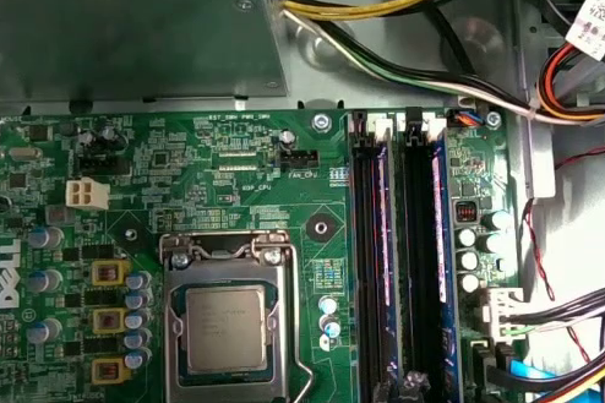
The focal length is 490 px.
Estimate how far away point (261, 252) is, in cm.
19.3
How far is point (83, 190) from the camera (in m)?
0.18
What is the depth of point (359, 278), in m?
0.19
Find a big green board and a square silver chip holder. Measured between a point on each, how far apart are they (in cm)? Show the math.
Big green board: pixel (222, 161), depth ≈ 19.8 cm
Square silver chip holder: pixel (224, 331), depth ≈ 18.5 cm
Offset across the image ≈ 6.7 cm
Depth offset = 19.8 − 18.5 = 1.3 cm
Total distance = √(offset across the image² + depth offset²) = √(6.7² + 1.3²) = 6.8 cm
